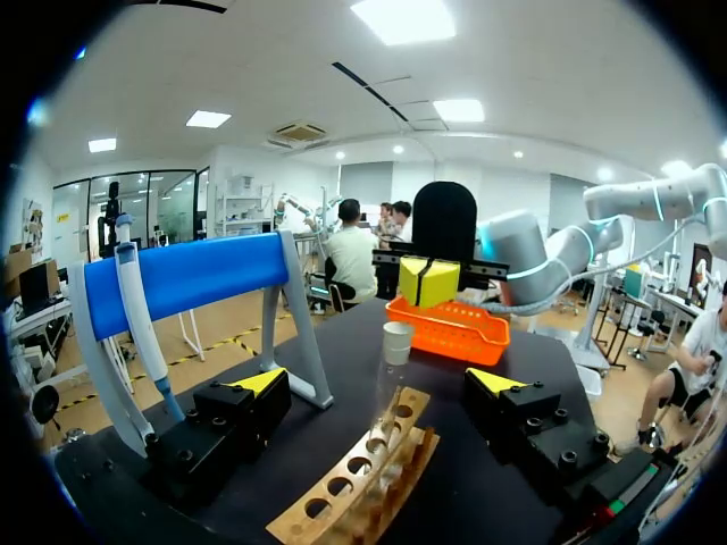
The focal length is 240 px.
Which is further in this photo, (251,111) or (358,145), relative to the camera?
(358,145)

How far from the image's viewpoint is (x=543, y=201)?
3.999m

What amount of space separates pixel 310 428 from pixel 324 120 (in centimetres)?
397.5

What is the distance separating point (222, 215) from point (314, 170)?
2750mm

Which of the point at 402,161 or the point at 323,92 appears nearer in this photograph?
the point at 323,92

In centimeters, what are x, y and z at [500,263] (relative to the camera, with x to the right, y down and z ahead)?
(12.0, -1.9, 20.7)

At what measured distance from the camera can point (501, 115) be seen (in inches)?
88.52

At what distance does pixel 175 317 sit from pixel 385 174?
5.337 m

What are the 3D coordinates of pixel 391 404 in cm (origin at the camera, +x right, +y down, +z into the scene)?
(1.3, 9.3, 16.9)

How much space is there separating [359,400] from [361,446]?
0.183 meters

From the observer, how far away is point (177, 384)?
1150mm

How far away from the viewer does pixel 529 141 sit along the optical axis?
2.601 meters

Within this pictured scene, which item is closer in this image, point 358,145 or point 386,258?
point 386,258

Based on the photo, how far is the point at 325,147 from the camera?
13.486ft

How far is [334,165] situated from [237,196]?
9.866 ft

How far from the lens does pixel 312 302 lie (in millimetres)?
2802

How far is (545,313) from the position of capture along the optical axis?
285.2 centimetres

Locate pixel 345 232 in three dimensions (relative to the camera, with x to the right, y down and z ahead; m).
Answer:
(-0.217, -0.395, 1.793)

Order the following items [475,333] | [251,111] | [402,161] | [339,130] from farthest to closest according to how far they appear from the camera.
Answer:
[402,161] → [339,130] → [251,111] → [475,333]

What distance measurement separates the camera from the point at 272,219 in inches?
182.44

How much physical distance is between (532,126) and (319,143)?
382.2 centimetres

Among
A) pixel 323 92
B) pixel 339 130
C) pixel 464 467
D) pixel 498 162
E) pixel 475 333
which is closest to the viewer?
pixel 464 467

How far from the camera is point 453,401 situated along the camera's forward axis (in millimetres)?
375
